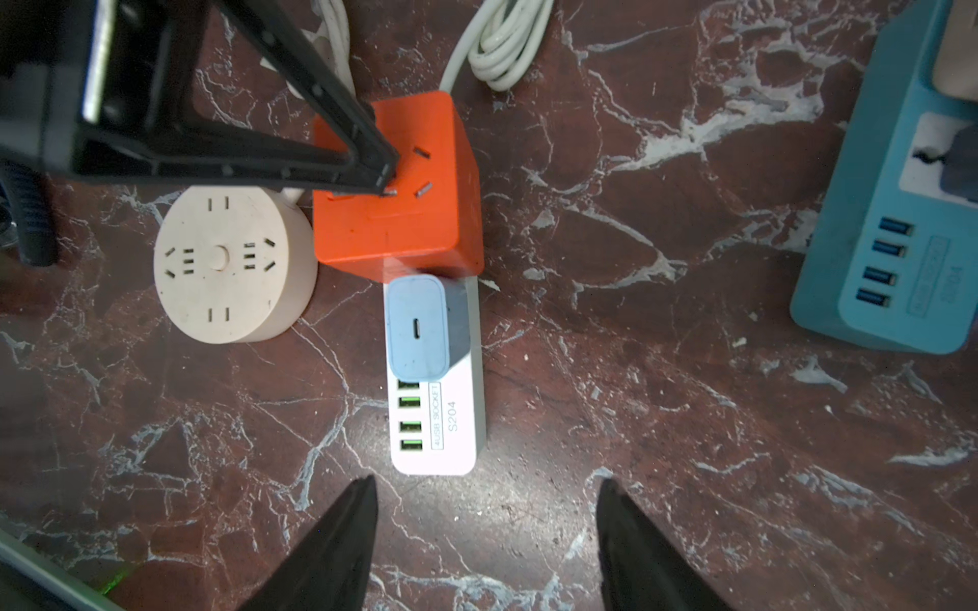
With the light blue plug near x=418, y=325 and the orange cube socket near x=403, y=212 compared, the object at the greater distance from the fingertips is the orange cube socket.
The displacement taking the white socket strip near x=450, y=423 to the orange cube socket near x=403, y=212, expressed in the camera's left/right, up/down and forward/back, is 13 mm to the left, 93 mm up and 57 mm back.
